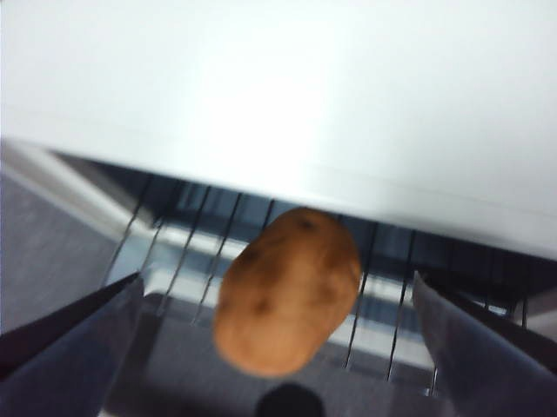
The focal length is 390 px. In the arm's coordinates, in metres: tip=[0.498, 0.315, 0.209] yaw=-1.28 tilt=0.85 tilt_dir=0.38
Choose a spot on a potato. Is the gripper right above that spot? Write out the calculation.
Potato: pixel (289, 289)
Going straight down, the gripper lands at: (294, 311)
Gap right in the picture ~ -0.002 m
Gap up in the picture ~ 0.009 m
Picture right, in the arm's axes = (cos(yaw), sin(yaw)) = (cos(-1.28), sin(-1.28)) = (0.287, -0.958)
Picture up, in the arm's axes = (-sin(yaw), cos(yaw)) = (0.958, 0.287)
Move = gap right * picture right + gap up * picture up = -0.002 * (0.287, -0.958) + 0.009 * (0.958, 0.287) = (0.008, 0.004) m
Goal = tip + move = (0.498, 0.315) + (0.008, 0.004) = (0.506, 0.319) m
Length of the move = sqrt(0.008**2 + 0.004**2) = 0.009 m
Lined up (within 0.02 m)? 0.009 < 0.02, so yes
